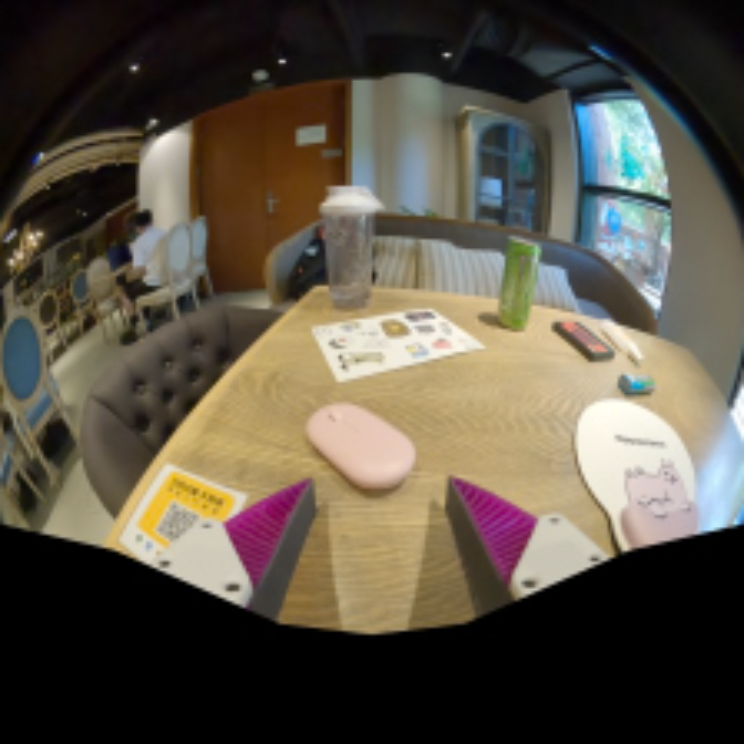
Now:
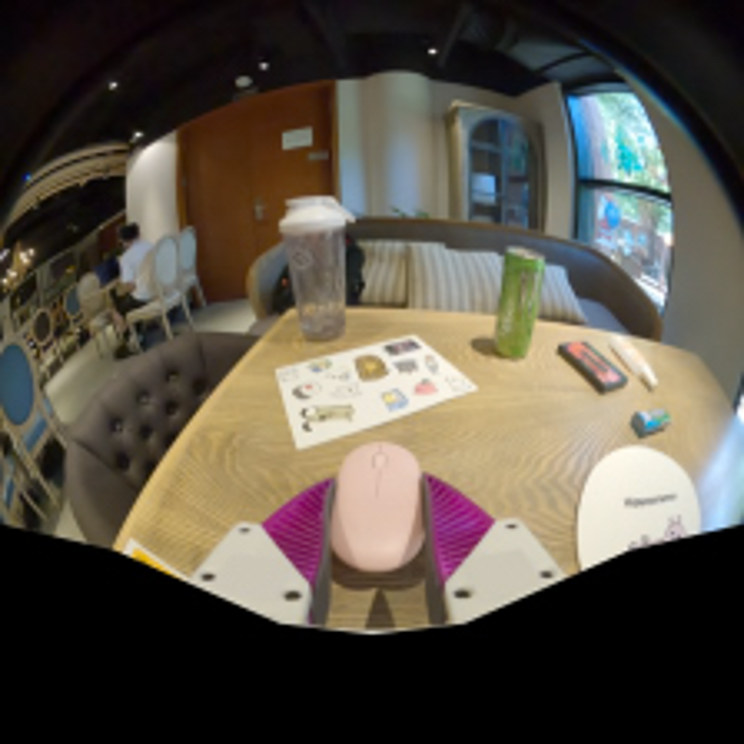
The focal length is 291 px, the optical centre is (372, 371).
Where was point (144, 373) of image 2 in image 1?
[170, 340]
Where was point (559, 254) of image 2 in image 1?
[560, 255]
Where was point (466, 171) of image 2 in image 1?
[475, 174]
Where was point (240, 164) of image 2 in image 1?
[254, 158]
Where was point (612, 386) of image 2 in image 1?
[601, 356]
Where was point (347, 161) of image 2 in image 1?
[359, 159]
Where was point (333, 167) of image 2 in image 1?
[346, 165]
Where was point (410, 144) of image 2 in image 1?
[421, 146]
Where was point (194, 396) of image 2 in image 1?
[217, 365]
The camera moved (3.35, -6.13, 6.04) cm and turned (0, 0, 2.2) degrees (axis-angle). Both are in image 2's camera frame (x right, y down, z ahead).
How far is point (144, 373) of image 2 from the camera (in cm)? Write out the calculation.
Same point in image 1: (170, 340)
Lens distortion: too large to triangulate
Depth ~ 49.5 cm
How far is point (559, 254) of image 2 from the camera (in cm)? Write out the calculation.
Same point in image 1: (560, 255)
Lens distortion: too large to triangulate
Depth ~ 115.8 cm
